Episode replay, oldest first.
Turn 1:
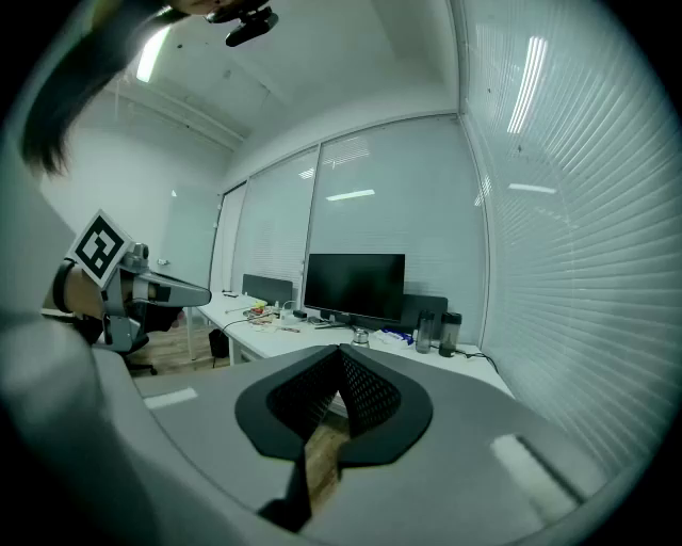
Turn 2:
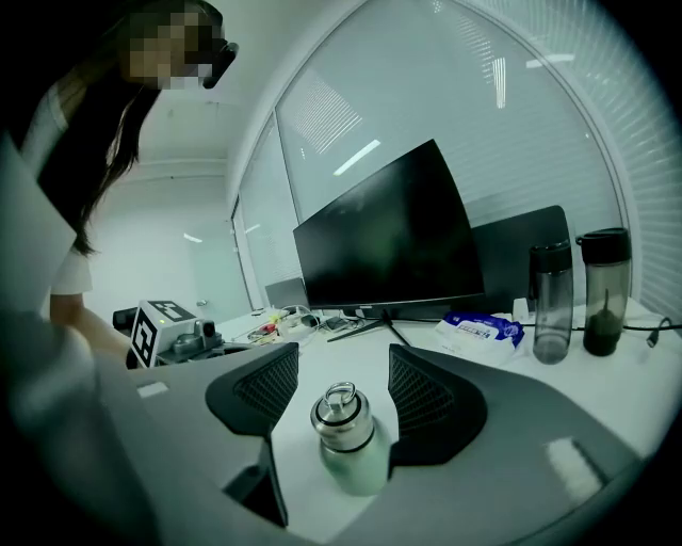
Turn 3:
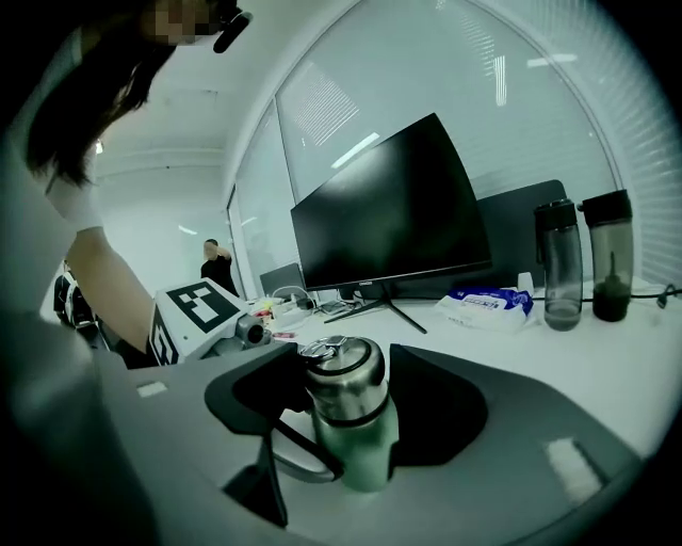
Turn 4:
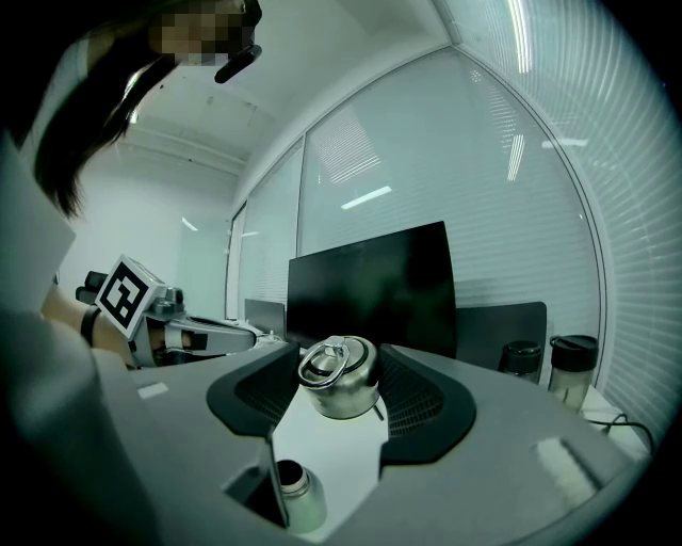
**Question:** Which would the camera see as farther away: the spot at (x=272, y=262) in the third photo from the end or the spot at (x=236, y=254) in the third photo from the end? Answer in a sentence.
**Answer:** Of the spot at (x=272, y=262) in the third photo from the end and the spot at (x=236, y=254) in the third photo from the end, the more distant from the viewpoint is the spot at (x=236, y=254) in the third photo from the end.

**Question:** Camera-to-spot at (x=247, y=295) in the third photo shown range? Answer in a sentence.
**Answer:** Seen from the camera, the spot at (x=247, y=295) in the third photo shown lies at a depth of 7.6 ft.

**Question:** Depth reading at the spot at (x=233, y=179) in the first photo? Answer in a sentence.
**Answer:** The depth at the spot at (x=233, y=179) in the first photo is 7.1 ft.

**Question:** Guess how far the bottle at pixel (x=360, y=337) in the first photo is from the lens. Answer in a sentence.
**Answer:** Looking through the camera, the bottle at pixel (x=360, y=337) in the first photo is about 1.7 ft away.

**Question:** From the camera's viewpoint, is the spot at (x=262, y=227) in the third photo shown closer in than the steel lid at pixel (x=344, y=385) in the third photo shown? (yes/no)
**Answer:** no

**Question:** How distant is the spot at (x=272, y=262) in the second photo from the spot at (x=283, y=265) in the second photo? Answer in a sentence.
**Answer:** The distance from the spot at (x=283, y=265) in the second photo to the spot at (x=272, y=262) in the second photo is 0.8 ft.

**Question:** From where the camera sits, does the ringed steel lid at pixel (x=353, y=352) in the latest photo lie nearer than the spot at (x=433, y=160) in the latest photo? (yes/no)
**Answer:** yes

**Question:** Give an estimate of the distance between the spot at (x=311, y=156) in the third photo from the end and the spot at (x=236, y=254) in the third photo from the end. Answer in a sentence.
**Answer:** Measured point to point, the spot at (x=311, y=156) in the third photo from the end and the spot at (x=236, y=254) in the third photo from the end are 8.0 ft apart.

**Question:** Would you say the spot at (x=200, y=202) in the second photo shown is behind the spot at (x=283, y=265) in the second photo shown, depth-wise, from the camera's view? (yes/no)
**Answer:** yes

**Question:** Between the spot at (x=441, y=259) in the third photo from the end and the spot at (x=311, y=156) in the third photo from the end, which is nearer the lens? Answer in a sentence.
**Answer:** Depth-wise, of the spot at (x=311, y=156) in the third photo from the end and the spot at (x=441, y=259) in the third photo from the end, the nearer is the spot at (x=441, y=259) in the third photo from the end.

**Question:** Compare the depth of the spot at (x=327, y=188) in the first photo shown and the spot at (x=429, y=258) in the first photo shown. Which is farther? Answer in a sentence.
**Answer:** Of the spot at (x=327, y=188) in the first photo shown and the spot at (x=429, y=258) in the first photo shown, the more remote from the camera is the spot at (x=327, y=188) in the first photo shown.

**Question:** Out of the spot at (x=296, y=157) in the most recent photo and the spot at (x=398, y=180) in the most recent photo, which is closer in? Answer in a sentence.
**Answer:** The nearer to the camera, of the spot at (x=296, y=157) in the most recent photo and the spot at (x=398, y=180) in the most recent photo, is the spot at (x=398, y=180) in the most recent photo.

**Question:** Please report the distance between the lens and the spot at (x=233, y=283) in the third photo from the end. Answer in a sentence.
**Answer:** From the lens, the spot at (x=233, y=283) in the third photo from the end is about 7.9 ft away.

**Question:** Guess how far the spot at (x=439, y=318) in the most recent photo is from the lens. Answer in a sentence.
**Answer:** The range from the camera to the spot at (x=439, y=318) in the most recent photo is 1.0 ft.

